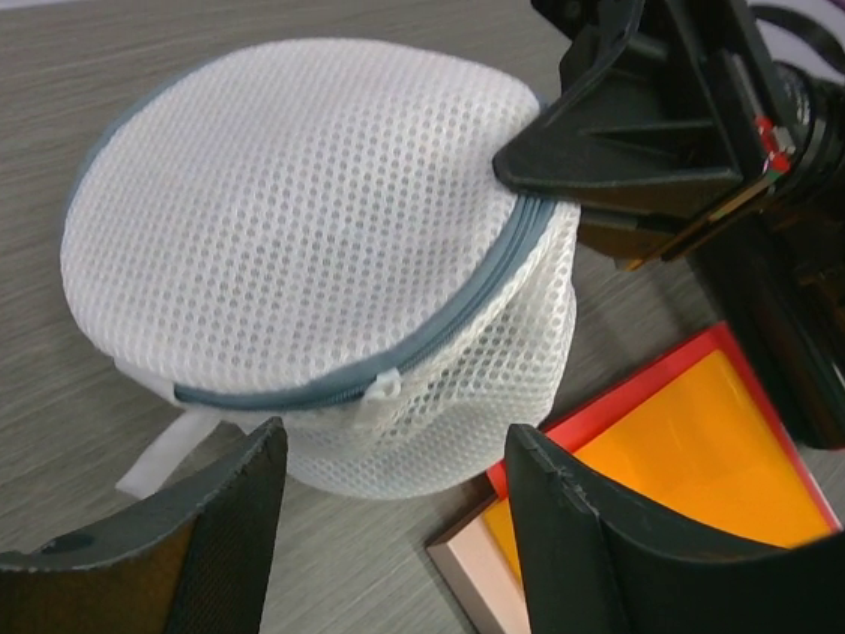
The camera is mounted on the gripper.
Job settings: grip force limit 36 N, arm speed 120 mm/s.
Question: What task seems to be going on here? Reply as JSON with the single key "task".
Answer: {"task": "handling a white mesh zippered bag with two robot grippers"}

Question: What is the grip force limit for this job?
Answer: The grip force limit is 36 N.

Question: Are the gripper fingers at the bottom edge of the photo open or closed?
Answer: The gripper fingers at the bottom edge are open, with a gap between them.

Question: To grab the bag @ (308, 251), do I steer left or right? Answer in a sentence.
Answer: Relative to my fingers, the bag @ (308, 251) is on my left.

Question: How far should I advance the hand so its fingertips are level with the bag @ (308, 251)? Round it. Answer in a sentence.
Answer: Projected onto the approach axis, the distance from the fingertips to the bag @ (308, 251) comes to 6 cm.

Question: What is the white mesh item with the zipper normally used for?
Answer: It is normally used to hold delicate clothes while they are being washed.

